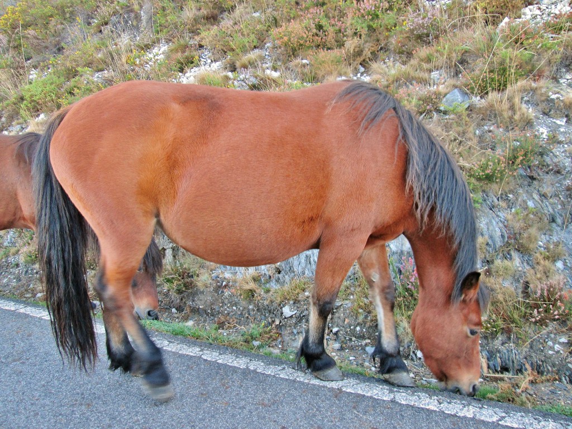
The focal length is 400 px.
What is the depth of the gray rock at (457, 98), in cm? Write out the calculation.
Edge pixels: (441, 101), (469, 98)
Actual size ≈ 37.1 cm
Size in the image = sqrt((469 - 441)^2 + (101 - 98)^2) = 28 px
Distance = focal length * actual size / size in the image = 400 * 37.1 / 28 = 530.0 cm
